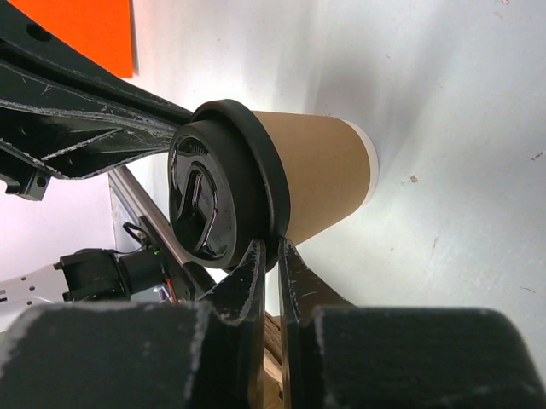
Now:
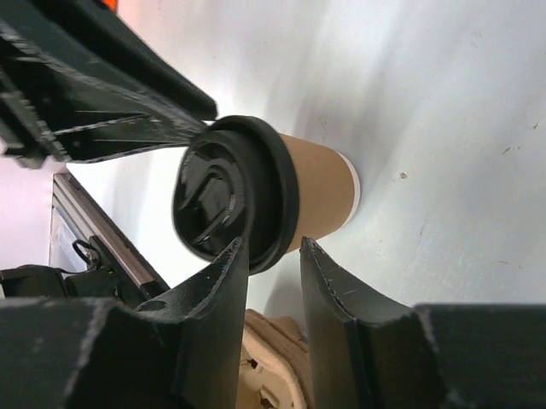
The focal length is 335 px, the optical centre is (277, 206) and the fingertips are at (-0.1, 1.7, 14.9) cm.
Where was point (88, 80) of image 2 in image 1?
[45, 112]
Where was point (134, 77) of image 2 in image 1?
[95, 94]
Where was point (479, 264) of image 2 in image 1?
[501, 288]
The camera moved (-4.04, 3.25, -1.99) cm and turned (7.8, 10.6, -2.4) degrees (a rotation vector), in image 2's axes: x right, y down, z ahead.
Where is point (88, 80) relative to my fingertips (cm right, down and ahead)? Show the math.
Same point in image 1: (45, 112)
Lens distortion: small
Without the rotation = (45, 112) rotated by (-7.8, -10.6, 2.4) degrees = (-47, 137)
Disparity in x = -47 − 88 = -135 px
Pixels from centre = -47 − 277 = -324 px
Depth = (focal length × move right − pixels from centre × move ahead) / disparity = (335 × (-4.04) − (-324) × (-1.99)) / (-135) = (-1353.4 − 644.76) / (-135) = -1998.16 / (-135) = 14.8 cm
Right of the camera ≈ -8.5 cm
Down from the camera ≈ -5.7 cm
From the fingertips = (right, down, depth) − fingertips = (-8.5, -5.7, 14.8) − (-0.1, 1.7, 14.9) = (-8.4, -7.4, -0.1) cm
Between the fingers? no
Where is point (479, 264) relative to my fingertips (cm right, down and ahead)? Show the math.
Same point in image 1: (501, 288)
Lens distortion: small
Without the rotation = (501, 288) rotated by (-7.8, -10.6, 2.4) degrees = (423, 335)
Disparity in y = 335 − 264 = 71 px
Pixels from centre = 335 − 206 = 129 px
Depth = (focal length × move down − pixels from centre × move ahead) / disparity = (335 × 3.25 − 129 × (-1.99)) / 71 = (1088.75 − (-256.71)) / 71 = 1345.46 / 71 = 19.0 cm
Right of the camera ≈ 11.7 cm
Down from the camera ≈ 3.3 cm
From the fingertips = (right, down, depth) − fingertips = (11.7, 3.3, 19.0) − (-0.1, 1.7, 14.9) = (11.8, 1.6, 4.1) cm
Between the fingers? no
